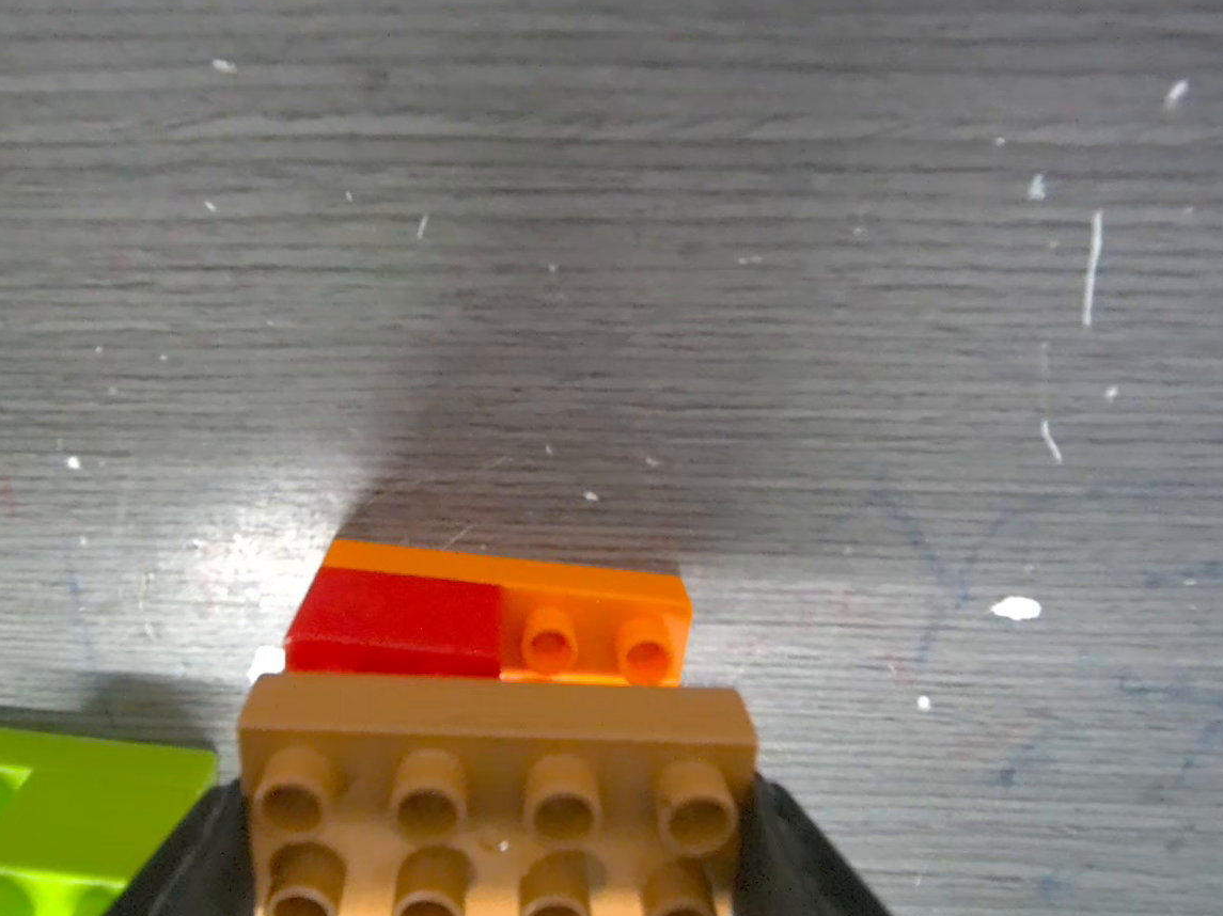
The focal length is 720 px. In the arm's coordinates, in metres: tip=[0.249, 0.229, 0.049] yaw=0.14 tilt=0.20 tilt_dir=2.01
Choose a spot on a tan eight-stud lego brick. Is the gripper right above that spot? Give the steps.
Tan eight-stud lego brick: pixel (495, 820)
Going straight down, the gripper lands at: (520, 819)
Offset right in the image ≈ -0.003 m
Offset up in the image ≈ 0.006 m
Image right, in the arm's axes = (cos(yaw), sin(yaw)) = (cos(0.14), sin(0.14)) = (0.990, 0.140)
Image up, in the arm's axes = (-sin(yaw), cos(yaw)) = (-0.140, 0.990)
Move = offset right × image right + offset up × image up = -0.003 × (0.990, 0.140) + 0.006 × (-0.140, 0.990) = (-0.004, 0.006) m
Goal = tip + move = (0.249, 0.229) + (-0.004, 0.006) = (0.245, 0.235) m
Distance to move = √((-0.004)² + 0.006²) = 0.007 m
Lined up (within 0.02 m)? 0.007 < 0.02, so yes
